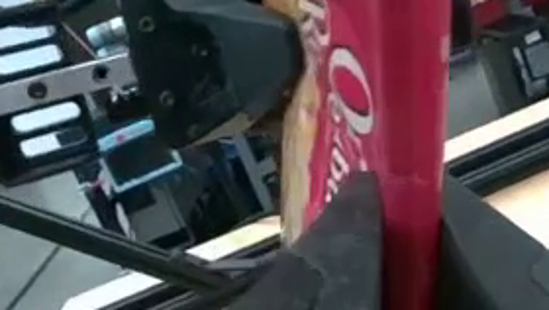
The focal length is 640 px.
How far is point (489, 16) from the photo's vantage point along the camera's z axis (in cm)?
274.2

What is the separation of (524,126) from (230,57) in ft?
1.72

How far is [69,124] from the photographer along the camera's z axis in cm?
22.2

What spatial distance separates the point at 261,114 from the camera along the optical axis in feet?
0.58

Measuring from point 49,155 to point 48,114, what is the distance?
0.046 ft

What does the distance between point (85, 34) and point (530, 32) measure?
2.53 metres

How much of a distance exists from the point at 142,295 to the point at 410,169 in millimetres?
596

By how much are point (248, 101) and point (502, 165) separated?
45.0 centimetres

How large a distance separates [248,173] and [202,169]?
202 millimetres

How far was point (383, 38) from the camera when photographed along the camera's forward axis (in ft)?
0.26

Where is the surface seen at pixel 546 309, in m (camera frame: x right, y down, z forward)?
(0.026, 0.015, 0.061)

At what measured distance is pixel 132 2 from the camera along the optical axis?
0.657 feet

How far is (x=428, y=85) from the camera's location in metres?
0.08

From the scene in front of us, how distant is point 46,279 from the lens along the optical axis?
356.9 cm

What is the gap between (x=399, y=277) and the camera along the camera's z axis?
0.282 ft

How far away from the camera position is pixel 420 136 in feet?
0.27

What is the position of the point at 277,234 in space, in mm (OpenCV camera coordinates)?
(5, 78, 657)

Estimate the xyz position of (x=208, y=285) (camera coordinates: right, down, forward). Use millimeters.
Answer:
(-57, 114, 589)
